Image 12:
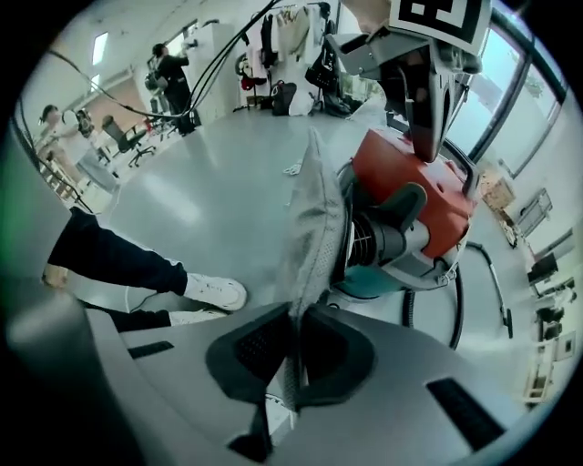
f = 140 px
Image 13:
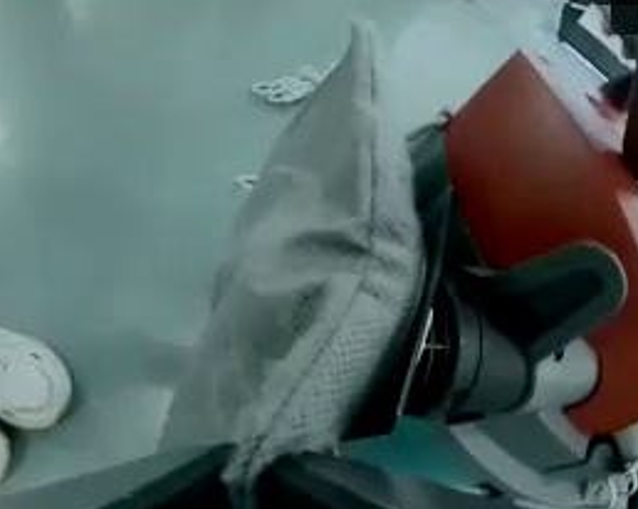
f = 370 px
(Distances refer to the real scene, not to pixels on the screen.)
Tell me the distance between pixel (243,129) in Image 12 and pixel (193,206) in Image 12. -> around 1105mm
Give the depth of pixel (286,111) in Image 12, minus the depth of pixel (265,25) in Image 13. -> 489mm
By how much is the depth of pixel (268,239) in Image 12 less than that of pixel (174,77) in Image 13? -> 167mm
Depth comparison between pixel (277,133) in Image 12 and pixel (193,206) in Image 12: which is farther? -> pixel (277,133) in Image 12
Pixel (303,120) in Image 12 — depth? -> around 1357mm
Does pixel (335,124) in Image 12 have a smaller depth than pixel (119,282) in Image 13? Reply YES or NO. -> NO
